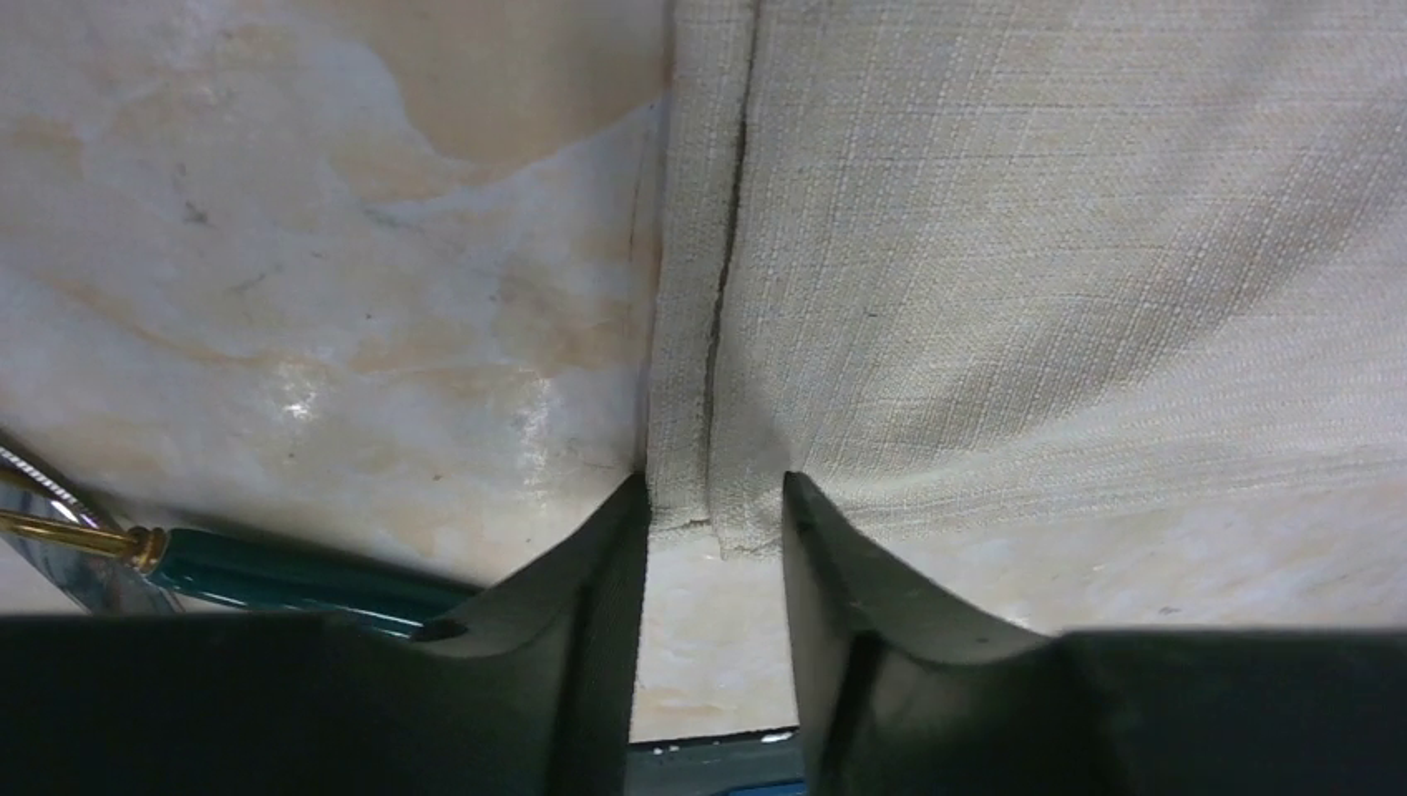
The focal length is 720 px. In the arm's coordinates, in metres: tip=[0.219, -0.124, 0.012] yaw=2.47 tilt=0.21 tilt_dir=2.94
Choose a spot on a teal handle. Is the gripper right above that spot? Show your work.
Teal handle: pixel (226, 571)
Spot straight below the gripper: (713, 482)
Error right in the picture ≈ -0.094 m
Error up in the picture ≈ 0.002 m
Picture right, in the arm's axes = (cos(yaw), sin(yaw)) = (cos(2.47), sin(2.47)) = (-0.783, 0.622)
Picture up, in the arm's axes = (-sin(yaw), cos(yaw)) = (-0.622, -0.783)
Move = error right × picture right + error up × picture up = -0.094 × (-0.783, 0.622) + 0.002 × (-0.622, -0.783) = (0.072, -0.060) m
Goal = tip + move = (0.219, -0.124) + (0.072, -0.060) = (0.291, -0.184) m
Length of the move = √(0.072² + (-0.060)²) = 0.094 m
Lined up (within 0.02 m)? 0.094 ≥ 0.02, so no
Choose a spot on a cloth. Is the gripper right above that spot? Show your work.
Cloth: pixel (1062, 307)
Spot straight below the gripper: (713, 482)
Error right in the picture ≈ 0.065 m
Error up in the picture ≈ 0.039 m
Picture right, in the arm's axes = (cos(yaw), sin(yaw)) = (cos(2.47), sin(2.47)) = (-0.783, 0.622)
Picture up, in the arm's axes = (-sin(yaw), cos(yaw)) = (-0.622, -0.783)
Move = error right × picture right + error up × picture up = 0.065 × (-0.783, 0.622) + 0.039 × (-0.622, -0.783) = (-0.075, 0.010) m
Goal = tip + move = (0.219, -0.124) + (-0.075, 0.010) = (0.144, -0.114) m
Length of the move = √((-0.075)² + 0.010²) = 0.076 m
Lined up (within 0.02 m)? 0.076 ≥ 0.02, so no
